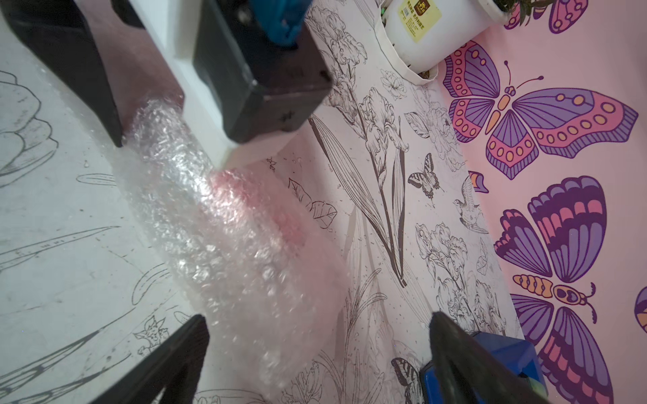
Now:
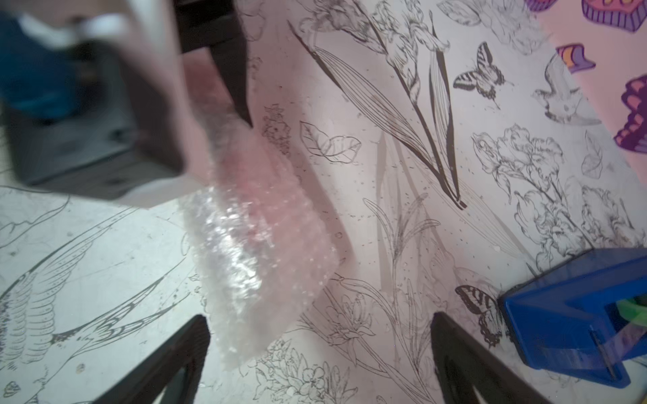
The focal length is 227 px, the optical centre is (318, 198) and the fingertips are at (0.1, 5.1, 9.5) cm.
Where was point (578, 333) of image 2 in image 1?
out of view
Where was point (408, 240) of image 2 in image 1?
[362, 310]
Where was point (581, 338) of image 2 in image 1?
out of view
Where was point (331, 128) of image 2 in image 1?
[314, 192]
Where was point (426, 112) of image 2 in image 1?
[387, 197]
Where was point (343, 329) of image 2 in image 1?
[294, 401]
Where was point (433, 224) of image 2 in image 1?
[381, 297]
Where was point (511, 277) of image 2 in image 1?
[429, 352]
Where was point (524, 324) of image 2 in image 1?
[438, 397]
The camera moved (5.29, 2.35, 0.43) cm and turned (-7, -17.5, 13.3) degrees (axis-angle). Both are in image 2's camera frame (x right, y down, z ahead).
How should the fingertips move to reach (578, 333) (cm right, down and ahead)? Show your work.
Same point in image 1: out of view, so can't triangulate
Depth by eye ≈ 17.0 cm
Right of the camera ≈ 19.5 cm
Down from the camera ≈ 9.4 cm
Offset = (right, down, depth) − fingertips = (19.5, 9.4, 17.0) − (0.1, 5.1, 9.5) = (19.4, 4.3, 7.5) cm
Between the fingers? no
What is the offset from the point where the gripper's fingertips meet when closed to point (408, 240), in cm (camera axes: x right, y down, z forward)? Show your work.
Same point in image 1: (362, 310)
Lens distortion: small
With the camera's turn undone = (362, 310) rotated by (7, 17.5, -13.3) degrees = (461, 267)
Disparity in x = 461 − 408 = 53 px
Pixels from centre = 461 − 318 = 143 px
Depth = (focal length × move right − pixels from centre × move ahead) / disparity = (227 × 5.29 − 143 × 0.43) / 53 = (1200.83 − 61.49) / 53 = 1139.34 / 53 = 21.5 cm
Right of the camera ≈ 8.5 cm
Down from the camera ≈ 3.7 cm
Offset = (right, down, depth) − fingertips = (8.5, 3.7, 21.5) − (0.1, 5.1, 9.5) = (8.4, -1.4, 12.0) cm
Between the fingers? no
